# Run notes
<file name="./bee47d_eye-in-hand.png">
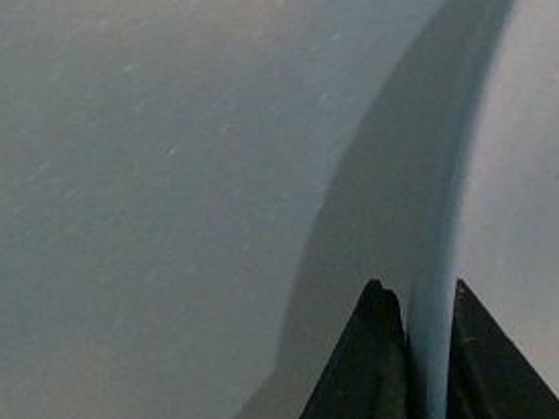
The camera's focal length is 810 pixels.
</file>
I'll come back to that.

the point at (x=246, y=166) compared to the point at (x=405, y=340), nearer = The point at (x=405, y=340)
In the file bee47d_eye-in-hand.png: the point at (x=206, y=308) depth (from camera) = 4.3 inches
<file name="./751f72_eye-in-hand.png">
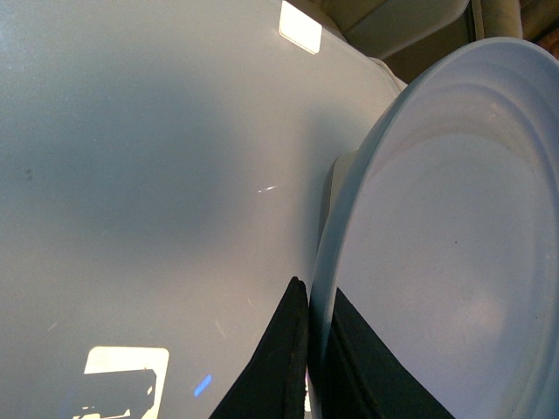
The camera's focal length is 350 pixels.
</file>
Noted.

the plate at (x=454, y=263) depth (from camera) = 5.8 inches
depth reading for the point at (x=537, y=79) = 5.6 inches
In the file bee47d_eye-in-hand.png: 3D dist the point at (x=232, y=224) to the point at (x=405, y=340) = 1.2 inches
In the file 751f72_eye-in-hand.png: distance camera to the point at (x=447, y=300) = 5.7 inches
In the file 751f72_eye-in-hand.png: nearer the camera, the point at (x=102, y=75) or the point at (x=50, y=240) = The point at (x=50, y=240)
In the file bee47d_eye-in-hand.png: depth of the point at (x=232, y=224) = 4.2 inches
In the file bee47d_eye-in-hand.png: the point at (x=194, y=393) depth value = 4.3 inches
